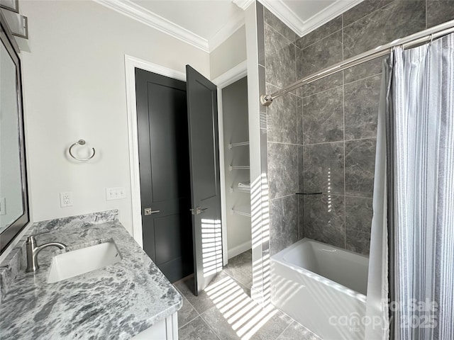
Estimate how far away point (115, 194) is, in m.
1.53
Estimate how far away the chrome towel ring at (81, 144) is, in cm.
132.9
